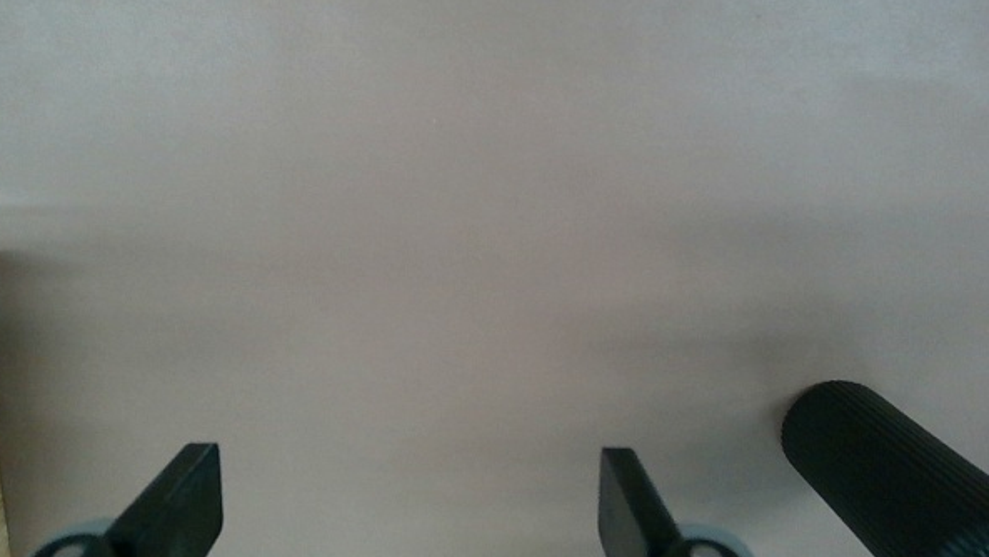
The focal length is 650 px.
How much approach distance remains between the fingertips and the black ribbed cylinder? (Unit: cm) Tell me briefly.
Answer:
24.4 cm from the fingertips.
I need to point straight at the black ribbed cylinder. How much left/right, how much up/down? (Unit: cm) Tell me briefly.
Answer:
That's 31.6 cm right and 15.2 cm down.
